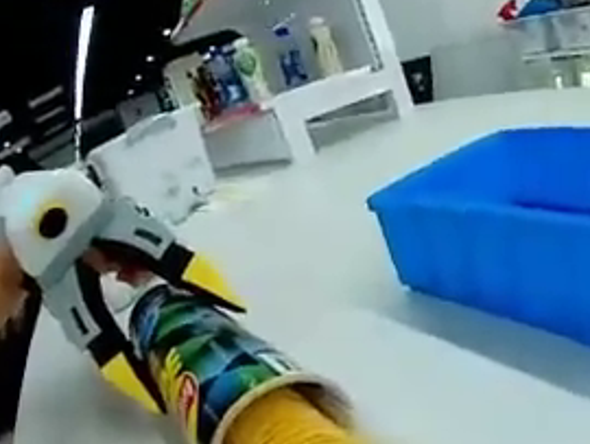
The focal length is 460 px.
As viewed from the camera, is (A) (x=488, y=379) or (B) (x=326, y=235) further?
(B) (x=326, y=235)

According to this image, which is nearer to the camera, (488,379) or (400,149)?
(488,379)

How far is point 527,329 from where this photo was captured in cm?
23.2

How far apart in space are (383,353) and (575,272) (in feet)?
0.416

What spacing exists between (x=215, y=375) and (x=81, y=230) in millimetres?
159

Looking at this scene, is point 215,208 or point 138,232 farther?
point 215,208

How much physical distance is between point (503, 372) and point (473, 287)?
6.5cm

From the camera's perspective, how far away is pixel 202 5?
1.210 meters

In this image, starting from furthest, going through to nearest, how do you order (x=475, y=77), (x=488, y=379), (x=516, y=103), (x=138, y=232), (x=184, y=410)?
(x=475, y=77) → (x=516, y=103) → (x=138, y=232) → (x=488, y=379) → (x=184, y=410)

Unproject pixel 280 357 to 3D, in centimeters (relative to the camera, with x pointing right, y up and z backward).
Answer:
(-0.7, -5.7, -19.0)

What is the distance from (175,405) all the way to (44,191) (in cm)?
16.3

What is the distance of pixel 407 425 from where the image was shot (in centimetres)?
20.3

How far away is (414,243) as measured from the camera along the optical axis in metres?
0.290

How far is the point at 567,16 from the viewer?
6.496 feet

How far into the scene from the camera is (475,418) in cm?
18.8

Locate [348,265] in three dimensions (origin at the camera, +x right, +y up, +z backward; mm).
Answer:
(48, -39, -412)

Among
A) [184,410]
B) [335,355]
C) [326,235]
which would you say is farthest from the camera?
[326,235]

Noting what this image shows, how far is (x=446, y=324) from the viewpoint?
26.9 cm

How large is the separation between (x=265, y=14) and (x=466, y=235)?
4.467ft

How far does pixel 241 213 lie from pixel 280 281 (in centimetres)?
37.2

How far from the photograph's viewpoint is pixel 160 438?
0.270 meters

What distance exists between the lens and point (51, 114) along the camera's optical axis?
5336 millimetres

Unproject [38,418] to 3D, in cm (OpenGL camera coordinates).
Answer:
(-25.5, -17.5, -36.7)
